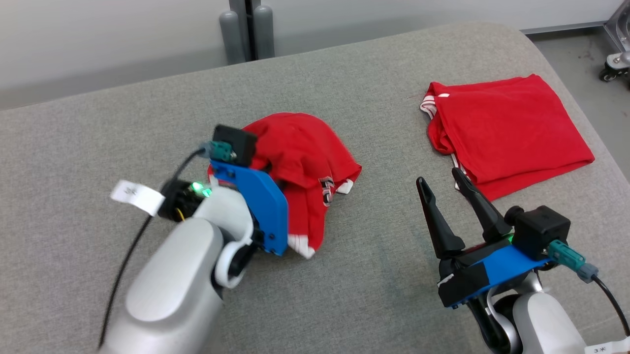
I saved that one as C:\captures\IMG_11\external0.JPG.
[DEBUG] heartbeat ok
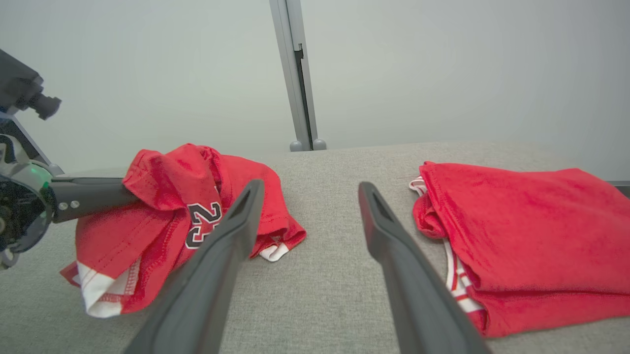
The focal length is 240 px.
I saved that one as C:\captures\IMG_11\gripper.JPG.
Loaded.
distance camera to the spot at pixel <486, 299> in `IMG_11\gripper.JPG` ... 6.6 in
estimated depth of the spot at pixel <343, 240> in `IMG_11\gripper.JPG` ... 9.6 in
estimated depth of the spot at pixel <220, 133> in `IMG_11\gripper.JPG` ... 28.9 in
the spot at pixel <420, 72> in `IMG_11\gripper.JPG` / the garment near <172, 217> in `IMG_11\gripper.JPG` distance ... 23.9 in
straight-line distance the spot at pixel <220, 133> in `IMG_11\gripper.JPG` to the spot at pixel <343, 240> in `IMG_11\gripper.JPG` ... 24.2 in
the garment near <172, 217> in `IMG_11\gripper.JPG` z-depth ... 7.4 in
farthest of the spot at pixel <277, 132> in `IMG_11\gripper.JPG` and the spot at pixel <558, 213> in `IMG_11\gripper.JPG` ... the spot at pixel <277, 132> in `IMG_11\gripper.JPG`
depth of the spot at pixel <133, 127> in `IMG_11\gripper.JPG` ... 29.8 in
